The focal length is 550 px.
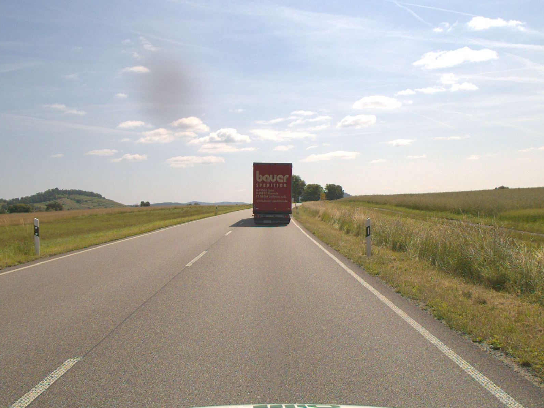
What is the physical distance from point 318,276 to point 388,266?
101 inches

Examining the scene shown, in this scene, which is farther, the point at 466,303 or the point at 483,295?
the point at 483,295

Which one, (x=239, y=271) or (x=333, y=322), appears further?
(x=239, y=271)

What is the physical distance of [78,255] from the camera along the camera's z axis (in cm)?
1576

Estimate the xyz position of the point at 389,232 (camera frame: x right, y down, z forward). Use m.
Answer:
(4.21, 0.98, 19.76)

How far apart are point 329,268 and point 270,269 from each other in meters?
1.46

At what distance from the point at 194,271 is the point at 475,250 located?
5.91m

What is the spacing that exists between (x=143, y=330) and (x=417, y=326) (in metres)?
3.35

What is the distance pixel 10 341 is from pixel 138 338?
1.39 metres

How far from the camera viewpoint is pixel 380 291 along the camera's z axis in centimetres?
963

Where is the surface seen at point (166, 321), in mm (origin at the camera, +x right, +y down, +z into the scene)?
(-1340, 1422, 6943)

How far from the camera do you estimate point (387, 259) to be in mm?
14294

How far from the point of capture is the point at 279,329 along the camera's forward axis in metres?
6.63

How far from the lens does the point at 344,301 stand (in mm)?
8629

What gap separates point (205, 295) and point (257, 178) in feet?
86.3

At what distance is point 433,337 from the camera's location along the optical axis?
634cm

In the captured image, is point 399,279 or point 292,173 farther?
point 292,173

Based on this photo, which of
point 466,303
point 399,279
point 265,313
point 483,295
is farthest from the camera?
point 399,279

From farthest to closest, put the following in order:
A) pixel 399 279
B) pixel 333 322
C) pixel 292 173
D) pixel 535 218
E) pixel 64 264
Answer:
pixel 292 173 → pixel 535 218 → pixel 64 264 → pixel 399 279 → pixel 333 322

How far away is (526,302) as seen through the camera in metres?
8.38

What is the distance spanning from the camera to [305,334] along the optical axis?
21.0ft

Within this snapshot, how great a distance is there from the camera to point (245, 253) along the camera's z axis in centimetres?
1655

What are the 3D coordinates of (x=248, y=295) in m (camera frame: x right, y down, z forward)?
(-0.40, 1.43, 9.04)
